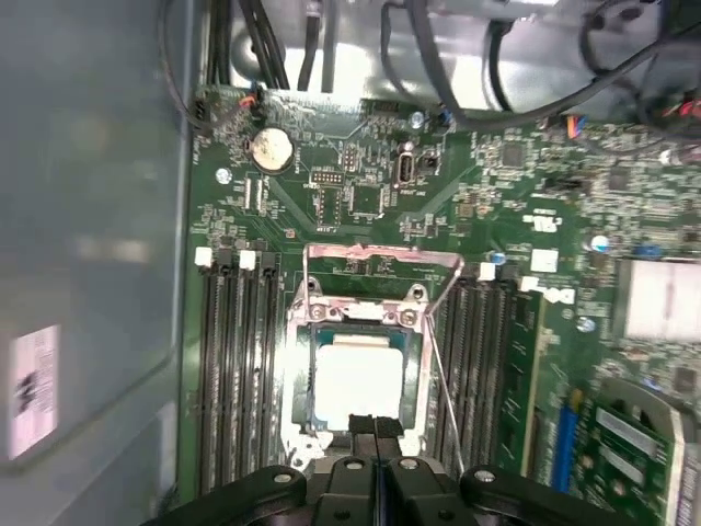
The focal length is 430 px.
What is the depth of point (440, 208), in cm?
22.5
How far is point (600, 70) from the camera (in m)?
0.21
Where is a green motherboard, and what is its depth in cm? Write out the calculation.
Location: (308, 175)
Edges: (185, 296), (619, 296)
Size in the image = 619 - 185 = 434 px
True size ≈ 23.0 cm
Distance = focal length · true size / size in the image = 430 · 23.0 / 434 = 22.8 cm
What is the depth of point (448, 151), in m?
0.22
